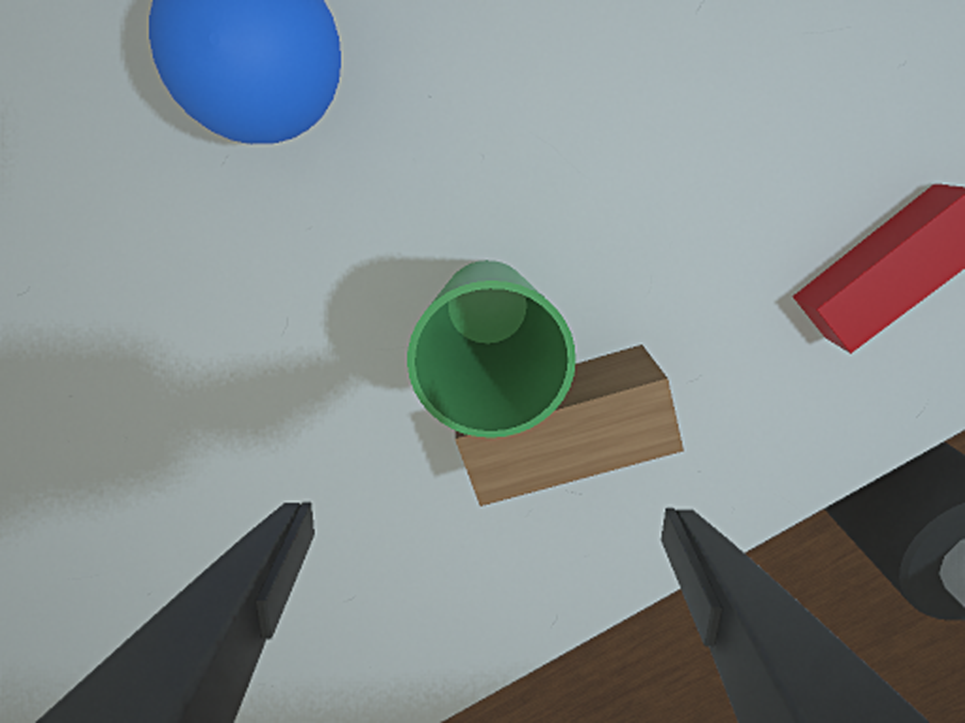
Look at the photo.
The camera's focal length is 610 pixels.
1. Which side would I find the block seen at (890, 270) on relative to my fingers, left or right? Tell me briefly.
Easy: right.
2. Which side would I find the block seen at (583, 432) on relative to my fingers, left or right? Tell me briefly.
Easy: right.
3. Which side would I find the surface at (359, 413) on relative to my fingers, left or right? Tell me briefly.
Easy: left.
4. Which side would I find the ball on relative to my fingers, left or right? Tell me briefly.
Easy: left.
5. Which side would I find the surface at (389, 200) on relative to my fingers, left or right? Tell me briefly.
Easy: left.
6. What's the fingertip-to-target distance if the target is the cup (millimetres)? Tell me briefly.
Looks like 168 millimetres.
7. What is the distance that the fingertips are from the surface at (466, 403) (millimetres)? Tell me briefly.
118 millimetres, roughly.
